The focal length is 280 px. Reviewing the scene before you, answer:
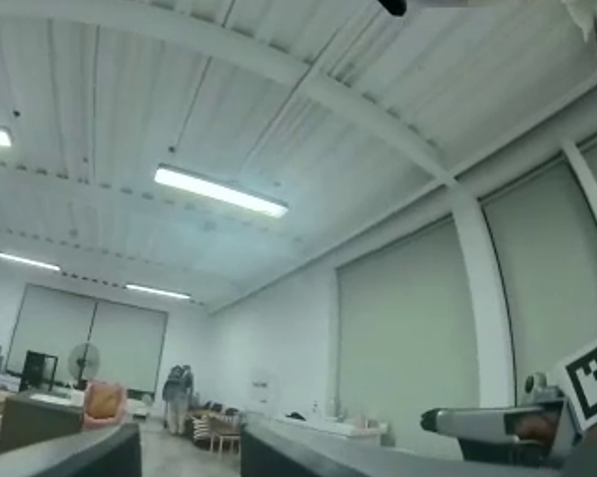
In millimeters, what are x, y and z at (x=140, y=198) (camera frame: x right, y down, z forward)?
(-1662, -493, 2744)

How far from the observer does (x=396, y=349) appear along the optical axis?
8.806 feet

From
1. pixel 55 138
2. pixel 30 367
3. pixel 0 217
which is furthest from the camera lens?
pixel 30 367

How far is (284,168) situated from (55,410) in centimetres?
256.6

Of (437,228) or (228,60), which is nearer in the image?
(228,60)

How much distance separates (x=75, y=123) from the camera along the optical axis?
1793mm

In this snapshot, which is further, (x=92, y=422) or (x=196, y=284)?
(x=196, y=284)

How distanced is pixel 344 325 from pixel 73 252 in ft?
13.87

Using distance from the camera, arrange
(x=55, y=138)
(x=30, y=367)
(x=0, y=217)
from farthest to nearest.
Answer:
(x=30, y=367)
(x=0, y=217)
(x=55, y=138)

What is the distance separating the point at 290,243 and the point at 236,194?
1503 millimetres

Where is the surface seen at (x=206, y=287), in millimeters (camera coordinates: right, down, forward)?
(-1590, 858, 4726)

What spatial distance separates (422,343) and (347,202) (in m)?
1.54

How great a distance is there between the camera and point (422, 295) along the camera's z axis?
2710mm

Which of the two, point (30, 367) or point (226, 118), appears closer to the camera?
point (226, 118)

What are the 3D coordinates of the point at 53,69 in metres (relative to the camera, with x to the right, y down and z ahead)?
(-1.556, -1.306, 1.367)

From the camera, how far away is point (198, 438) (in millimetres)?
3288

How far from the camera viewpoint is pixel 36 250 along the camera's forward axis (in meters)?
3.25

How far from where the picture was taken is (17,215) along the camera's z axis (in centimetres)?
262.8

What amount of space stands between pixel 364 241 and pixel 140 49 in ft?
9.22

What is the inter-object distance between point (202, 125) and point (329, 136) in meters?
0.99

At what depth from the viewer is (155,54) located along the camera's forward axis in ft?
5.05

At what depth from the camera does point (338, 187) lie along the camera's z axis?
288.0 centimetres

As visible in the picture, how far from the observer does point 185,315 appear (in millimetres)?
5121
